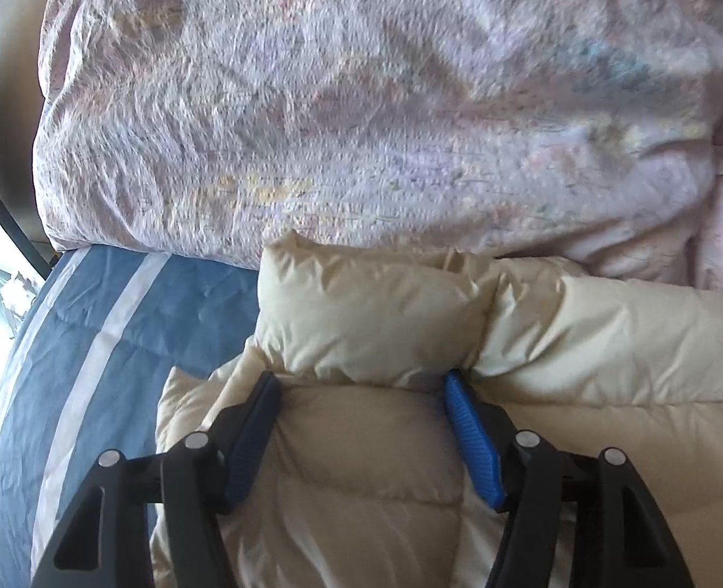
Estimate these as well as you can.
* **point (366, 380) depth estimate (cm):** 11.0
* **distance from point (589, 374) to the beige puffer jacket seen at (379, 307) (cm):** 8.3
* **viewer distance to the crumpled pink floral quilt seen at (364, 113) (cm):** 14.1
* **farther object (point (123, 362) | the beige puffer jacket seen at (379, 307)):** point (123, 362)
